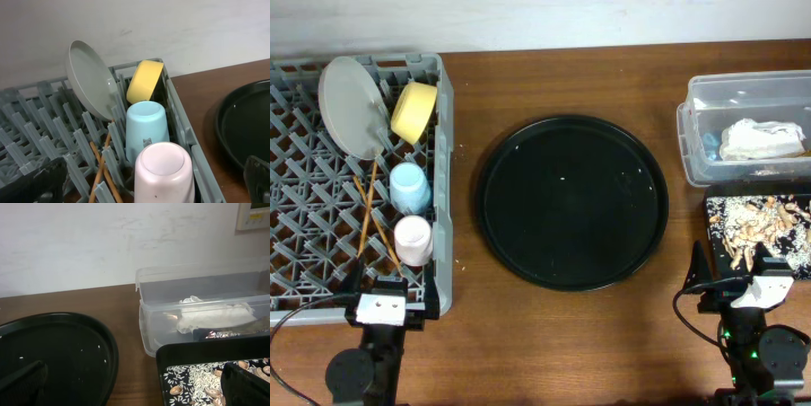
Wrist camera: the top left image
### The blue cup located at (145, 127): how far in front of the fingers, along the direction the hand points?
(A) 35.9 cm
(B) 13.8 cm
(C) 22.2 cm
B

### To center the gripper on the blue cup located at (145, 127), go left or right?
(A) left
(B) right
A

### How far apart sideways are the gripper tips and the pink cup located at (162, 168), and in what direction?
0.6 cm right

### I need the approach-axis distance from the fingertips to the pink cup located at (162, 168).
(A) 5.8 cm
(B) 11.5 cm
A

